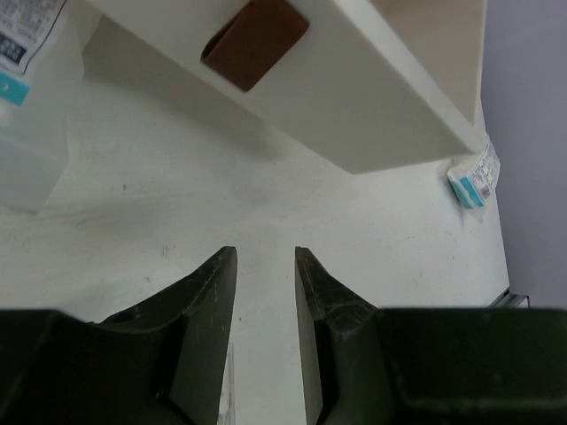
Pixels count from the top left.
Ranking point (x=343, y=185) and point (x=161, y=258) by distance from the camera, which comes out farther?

point (x=343, y=185)

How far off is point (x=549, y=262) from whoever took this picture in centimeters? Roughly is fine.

66

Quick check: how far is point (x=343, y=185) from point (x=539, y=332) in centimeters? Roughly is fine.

31

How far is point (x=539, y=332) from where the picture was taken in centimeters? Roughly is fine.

3

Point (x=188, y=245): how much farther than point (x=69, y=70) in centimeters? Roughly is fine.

7

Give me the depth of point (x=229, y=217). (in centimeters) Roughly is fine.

25

